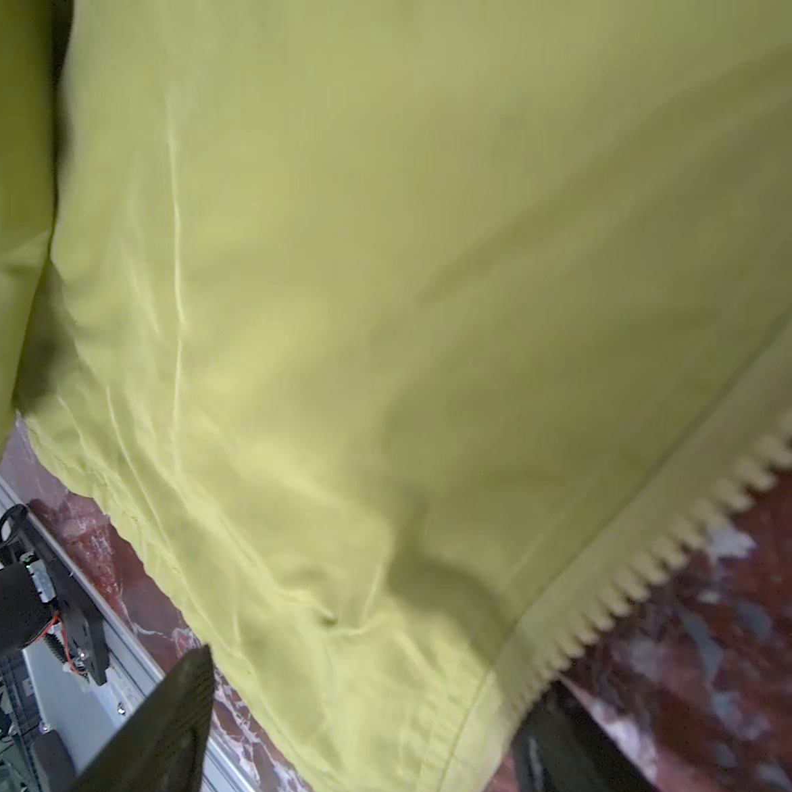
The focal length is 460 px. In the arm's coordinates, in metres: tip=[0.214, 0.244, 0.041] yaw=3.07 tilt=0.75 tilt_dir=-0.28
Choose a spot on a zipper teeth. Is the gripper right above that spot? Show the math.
Zipper teeth: at (778, 446)
Going straight down, the gripper lands at: (408, 611)
Gap right in the picture ≈ 0.054 m
Gap up in the picture ≈ 0.052 m
Picture right, in the arm's axes = (cos(yaw), sin(yaw)) = (cos(3.07), sin(3.07)) = (-0.997, 0.072)
Picture up, in the arm's axes = (-sin(yaw), cos(yaw)) = (-0.072, -0.997)
Move = gap right × picture right + gap up × picture up = 0.054 × (-0.997, 0.072) + 0.052 × (-0.072, -0.997) = (-0.058, -0.048) m
Target = tip + move = (0.214, 0.244) + (-0.058, -0.048) = (0.156, 0.196) m
Distance to move = √((-0.058)² + (-0.048)²) = 0.075 m
Lined up (within 0.02 m)? 0.075 ≥ 0.02, so no
